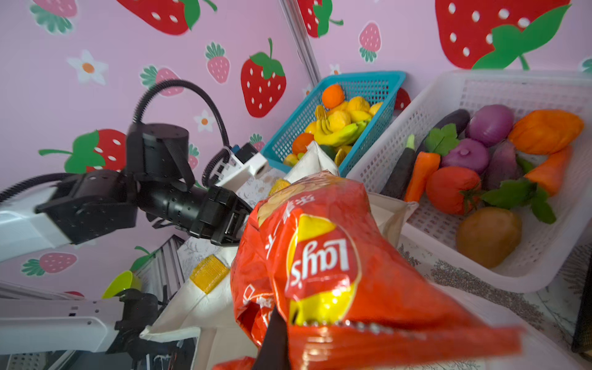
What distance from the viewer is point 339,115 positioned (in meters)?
0.530

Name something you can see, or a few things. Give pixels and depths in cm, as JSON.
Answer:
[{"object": "tomato", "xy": [452, 190], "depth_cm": 32.4}]

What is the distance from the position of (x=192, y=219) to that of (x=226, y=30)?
0.535 metres

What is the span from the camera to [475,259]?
289mm

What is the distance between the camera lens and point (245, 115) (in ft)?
2.269

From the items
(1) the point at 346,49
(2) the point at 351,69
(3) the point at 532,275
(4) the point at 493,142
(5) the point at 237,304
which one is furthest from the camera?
(2) the point at 351,69

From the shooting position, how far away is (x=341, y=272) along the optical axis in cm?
6.3

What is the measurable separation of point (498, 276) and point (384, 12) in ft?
1.690

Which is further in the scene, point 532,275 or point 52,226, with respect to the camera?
point 52,226

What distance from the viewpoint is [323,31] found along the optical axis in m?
0.627

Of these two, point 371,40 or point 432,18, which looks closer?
point 432,18

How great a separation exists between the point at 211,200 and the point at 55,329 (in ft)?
0.975

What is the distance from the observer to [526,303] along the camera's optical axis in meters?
0.271

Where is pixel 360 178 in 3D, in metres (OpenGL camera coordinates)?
(0.130, 0.002, -0.396)

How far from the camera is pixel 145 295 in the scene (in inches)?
16.13

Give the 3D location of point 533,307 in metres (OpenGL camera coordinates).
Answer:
(0.312, -0.155, -0.267)

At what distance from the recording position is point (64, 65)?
0.433 m

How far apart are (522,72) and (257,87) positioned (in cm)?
61.8
